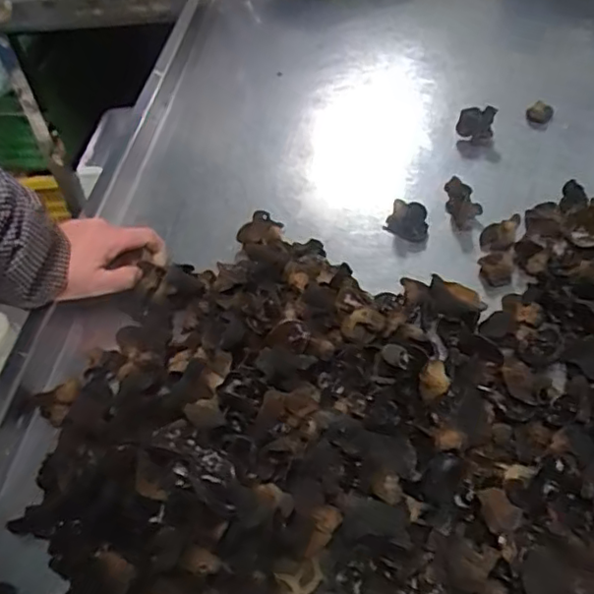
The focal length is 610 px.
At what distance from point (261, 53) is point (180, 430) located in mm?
1142

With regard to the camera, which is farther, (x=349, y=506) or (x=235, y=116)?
(x=235, y=116)

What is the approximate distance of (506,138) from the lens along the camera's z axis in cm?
77.9

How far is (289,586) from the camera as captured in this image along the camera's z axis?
0.370 meters

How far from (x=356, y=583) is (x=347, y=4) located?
1.209 meters

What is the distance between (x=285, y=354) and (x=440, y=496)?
6.52 inches

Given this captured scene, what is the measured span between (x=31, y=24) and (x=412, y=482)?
4.142 feet

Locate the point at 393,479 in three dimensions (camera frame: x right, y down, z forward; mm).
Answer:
(65, 121, 405)

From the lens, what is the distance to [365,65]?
3.192 ft

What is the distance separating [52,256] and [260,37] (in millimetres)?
1005

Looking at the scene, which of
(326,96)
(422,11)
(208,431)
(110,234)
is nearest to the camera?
(208,431)

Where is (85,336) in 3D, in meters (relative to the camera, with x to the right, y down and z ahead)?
(-0.207, 0.039, 0.593)

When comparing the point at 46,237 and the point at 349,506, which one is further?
the point at 46,237

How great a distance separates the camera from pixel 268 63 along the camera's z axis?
137.2 centimetres

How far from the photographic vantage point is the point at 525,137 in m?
0.786

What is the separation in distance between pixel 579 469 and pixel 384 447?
5.43 inches

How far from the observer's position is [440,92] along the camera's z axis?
2.910 ft

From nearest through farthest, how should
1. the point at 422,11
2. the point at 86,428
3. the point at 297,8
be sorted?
the point at 86,428, the point at 422,11, the point at 297,8

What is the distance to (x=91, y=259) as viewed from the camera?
0.574 m

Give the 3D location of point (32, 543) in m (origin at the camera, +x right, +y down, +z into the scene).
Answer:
(-0.198, 0.185, 0.456)

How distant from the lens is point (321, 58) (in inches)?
40.93

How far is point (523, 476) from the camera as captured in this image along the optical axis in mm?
417
